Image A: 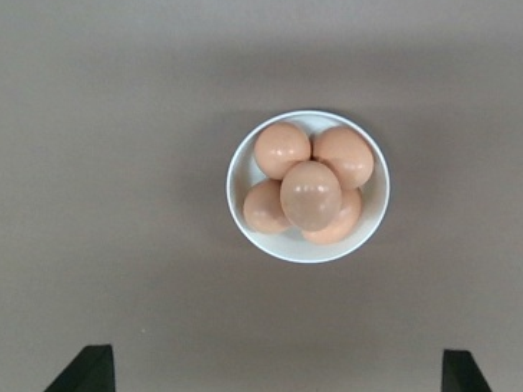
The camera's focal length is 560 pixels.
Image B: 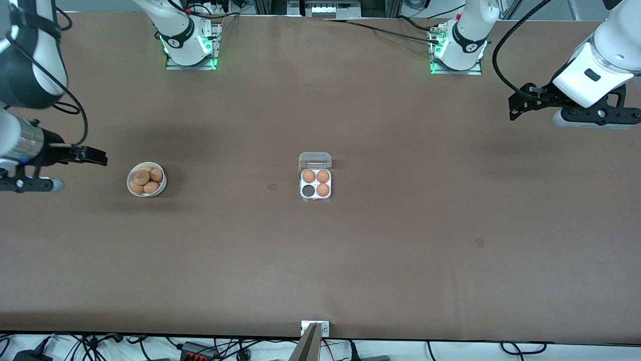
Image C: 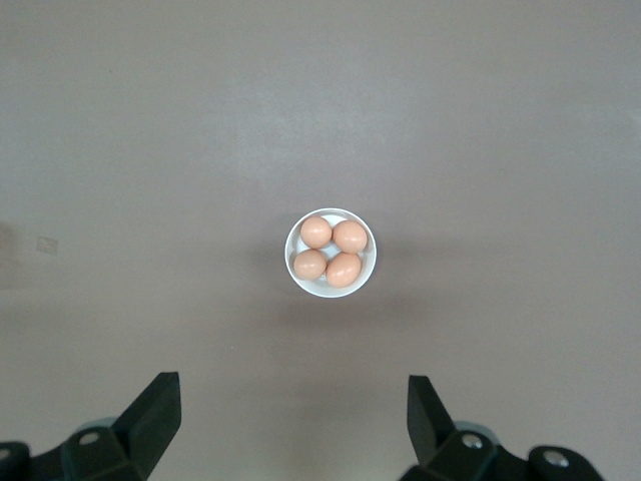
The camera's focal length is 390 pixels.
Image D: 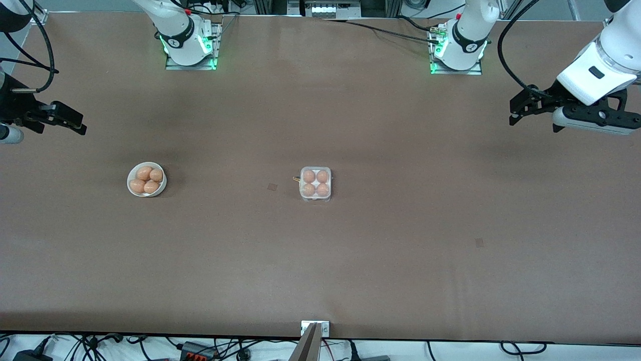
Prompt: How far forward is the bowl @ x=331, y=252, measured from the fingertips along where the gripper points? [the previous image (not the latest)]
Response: Approximately 37.2 cm.

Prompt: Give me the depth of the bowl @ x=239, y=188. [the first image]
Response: Approximately 41.9 cm.

